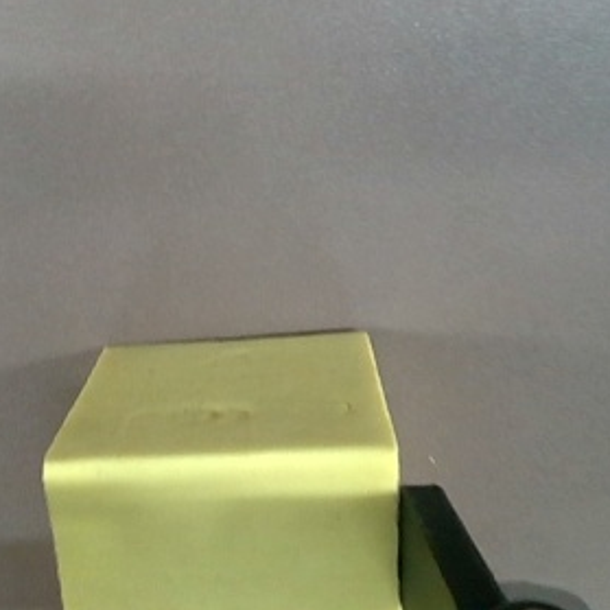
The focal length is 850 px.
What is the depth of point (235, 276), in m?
0.199
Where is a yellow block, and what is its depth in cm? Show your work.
Location: (224, 475)
Opposite edges: (56, 539), (397, 522)
Size in pixels = sqrt((397 - 56)**2 + (539 - 522)**2) = 341 px
Physical size ~ 5.8 cm
Depth = focal length * physical size / size in pixels = 850 * 5.8 / 341 = 14.5 cm
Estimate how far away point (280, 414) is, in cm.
15.8
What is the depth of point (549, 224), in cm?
19.6
